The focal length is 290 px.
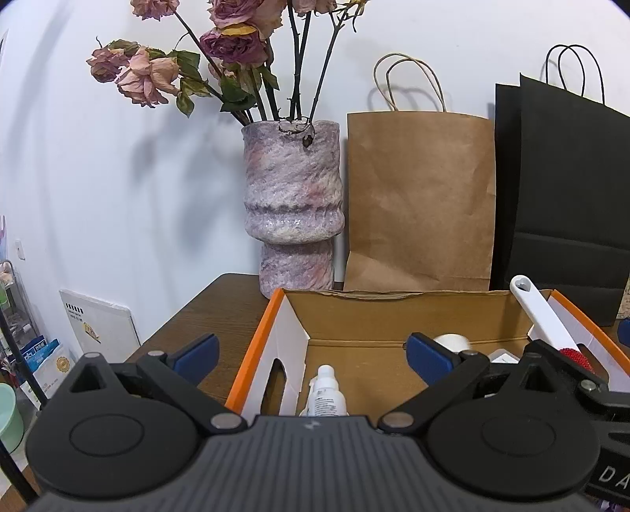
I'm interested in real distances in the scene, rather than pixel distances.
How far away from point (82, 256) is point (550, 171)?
1.034 m

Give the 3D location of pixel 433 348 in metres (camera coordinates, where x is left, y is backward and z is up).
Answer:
(-0.050, -0.112, -0.036)

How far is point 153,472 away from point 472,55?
1.696 ft

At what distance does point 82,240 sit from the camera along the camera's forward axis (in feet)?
2.068

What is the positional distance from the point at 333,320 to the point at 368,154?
22.2cm

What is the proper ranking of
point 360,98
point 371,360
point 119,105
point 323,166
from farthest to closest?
point 119,105 > point 360,98 > point 323,166 > point 371,360

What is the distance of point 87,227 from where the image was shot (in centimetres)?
60.7

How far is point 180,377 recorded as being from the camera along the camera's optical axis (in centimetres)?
7.6

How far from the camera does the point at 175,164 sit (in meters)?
0.489

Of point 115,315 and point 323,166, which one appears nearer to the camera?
point 323,166

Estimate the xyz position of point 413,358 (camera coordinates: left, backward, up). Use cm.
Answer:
(-4.7, -12.8, -4.5)

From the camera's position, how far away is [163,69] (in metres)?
0.229

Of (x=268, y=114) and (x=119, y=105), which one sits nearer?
(x=268, y=114)

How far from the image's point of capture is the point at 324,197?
342mm

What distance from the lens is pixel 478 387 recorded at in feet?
0.258

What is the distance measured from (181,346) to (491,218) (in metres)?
0.420

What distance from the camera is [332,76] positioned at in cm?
37.5

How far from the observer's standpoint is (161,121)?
0.462 m

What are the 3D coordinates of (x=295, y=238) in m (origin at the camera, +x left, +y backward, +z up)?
(0.021, -0.345, 0.029)

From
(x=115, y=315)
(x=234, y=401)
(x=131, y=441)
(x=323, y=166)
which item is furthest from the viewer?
(x=115, y=315)

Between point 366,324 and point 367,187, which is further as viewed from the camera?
point 367,187

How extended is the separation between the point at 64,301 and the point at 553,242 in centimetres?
129.4

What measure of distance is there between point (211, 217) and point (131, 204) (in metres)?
0.220
